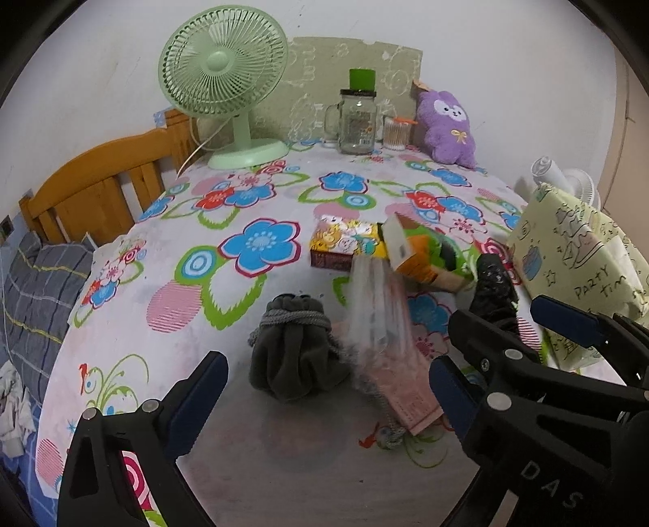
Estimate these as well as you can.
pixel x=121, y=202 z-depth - 0.538 metres
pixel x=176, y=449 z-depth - 0.057 metres
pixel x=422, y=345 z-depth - 0.160 metres
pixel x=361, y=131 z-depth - 0.417 metres
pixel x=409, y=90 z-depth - 0.459 metres
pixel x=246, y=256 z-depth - 0.224 metres
